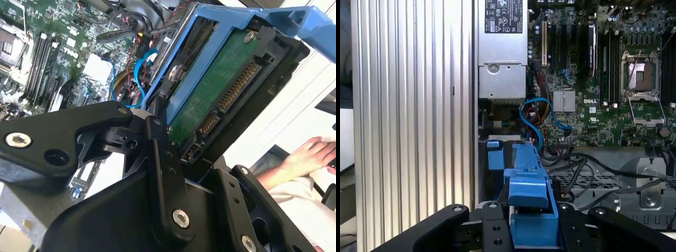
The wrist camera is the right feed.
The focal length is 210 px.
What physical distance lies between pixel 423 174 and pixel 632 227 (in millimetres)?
428

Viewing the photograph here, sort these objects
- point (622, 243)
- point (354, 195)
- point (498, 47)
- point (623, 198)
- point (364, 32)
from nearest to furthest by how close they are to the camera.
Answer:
point (622, 243) → point (498, 47) → point (623, 198) → point (364, 32) → point (354, 195)

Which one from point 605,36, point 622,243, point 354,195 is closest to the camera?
point 622,243

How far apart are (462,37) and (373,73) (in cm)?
20.4

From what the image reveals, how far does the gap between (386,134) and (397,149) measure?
3.9 centimetres

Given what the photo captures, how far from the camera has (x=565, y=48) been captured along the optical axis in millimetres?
414

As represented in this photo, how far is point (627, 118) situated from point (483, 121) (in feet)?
1.006

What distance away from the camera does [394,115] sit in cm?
44.1

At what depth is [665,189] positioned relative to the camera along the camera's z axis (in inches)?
13.57

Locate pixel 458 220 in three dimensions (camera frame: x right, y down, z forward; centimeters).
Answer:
(-2.3, 4.4, 9.8)

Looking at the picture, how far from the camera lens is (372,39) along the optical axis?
43.8 centimetres

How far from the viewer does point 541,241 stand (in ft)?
0.320

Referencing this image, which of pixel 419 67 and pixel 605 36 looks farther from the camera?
pixel 419 67

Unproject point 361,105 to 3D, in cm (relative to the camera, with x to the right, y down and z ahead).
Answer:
(-31.6, -5.0, 44.5)

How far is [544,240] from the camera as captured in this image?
0.098 m

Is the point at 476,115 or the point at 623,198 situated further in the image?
the point at 623,198

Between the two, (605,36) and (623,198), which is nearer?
(623,198)

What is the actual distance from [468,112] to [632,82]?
34.0cm

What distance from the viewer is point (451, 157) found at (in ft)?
1.451

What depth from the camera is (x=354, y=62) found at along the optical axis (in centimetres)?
44.0

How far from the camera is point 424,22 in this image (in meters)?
0.438

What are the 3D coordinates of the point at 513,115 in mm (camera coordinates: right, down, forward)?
(13, -25, 406)

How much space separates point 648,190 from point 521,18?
34.0 cm
